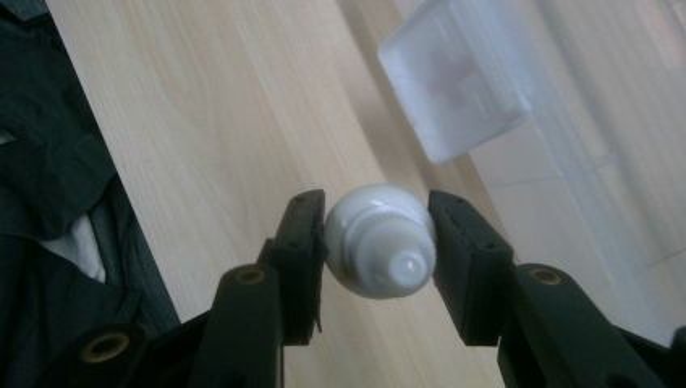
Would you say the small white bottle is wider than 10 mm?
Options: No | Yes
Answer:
Yes
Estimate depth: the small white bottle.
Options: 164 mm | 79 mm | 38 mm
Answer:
79 mm
